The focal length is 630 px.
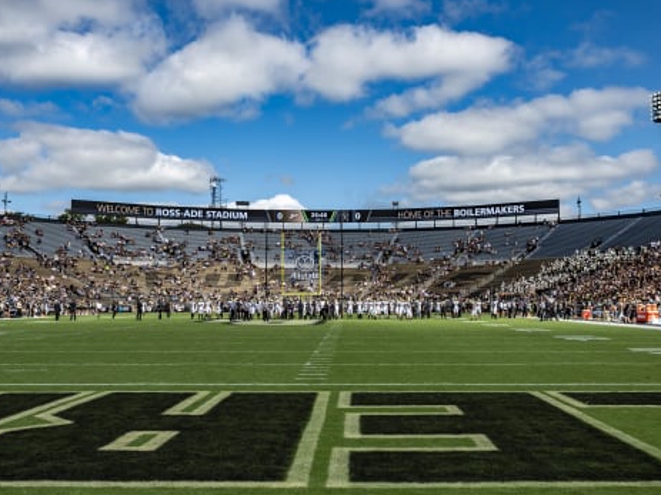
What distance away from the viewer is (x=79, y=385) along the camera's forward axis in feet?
35.7

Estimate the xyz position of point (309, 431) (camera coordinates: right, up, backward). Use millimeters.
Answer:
(-237, -2056, -7001)

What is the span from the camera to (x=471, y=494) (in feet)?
15.4

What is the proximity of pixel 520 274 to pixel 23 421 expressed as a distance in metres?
57.0

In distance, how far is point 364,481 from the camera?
5.07m

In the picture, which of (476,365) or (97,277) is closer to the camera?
(476,365)

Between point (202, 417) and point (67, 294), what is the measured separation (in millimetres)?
51778

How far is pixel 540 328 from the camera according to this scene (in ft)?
92.9

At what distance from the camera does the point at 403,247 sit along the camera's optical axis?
76.6 m

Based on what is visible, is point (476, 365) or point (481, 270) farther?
point (481, 270)

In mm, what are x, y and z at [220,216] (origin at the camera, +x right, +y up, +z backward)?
(-13430, 3812, -78114)

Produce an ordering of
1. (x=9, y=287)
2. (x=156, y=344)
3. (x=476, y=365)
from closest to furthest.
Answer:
(x=476, y=365) < (x=156, y=344) < (x=9, y=287)

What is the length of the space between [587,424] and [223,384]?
19.9 feet

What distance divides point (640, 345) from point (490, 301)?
30.8 metres

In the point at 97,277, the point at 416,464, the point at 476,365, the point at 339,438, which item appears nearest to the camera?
the point at 416,464

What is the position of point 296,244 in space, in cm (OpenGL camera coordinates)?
(-411, 31, -7661)

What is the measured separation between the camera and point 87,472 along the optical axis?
5419 mm

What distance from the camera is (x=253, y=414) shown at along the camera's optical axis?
7.99 metres

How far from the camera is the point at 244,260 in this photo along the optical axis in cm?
7331

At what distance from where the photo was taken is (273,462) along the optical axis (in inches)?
223

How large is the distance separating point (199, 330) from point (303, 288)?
123 feet

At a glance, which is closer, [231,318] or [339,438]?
[339,438]

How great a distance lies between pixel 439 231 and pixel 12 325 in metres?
54.4
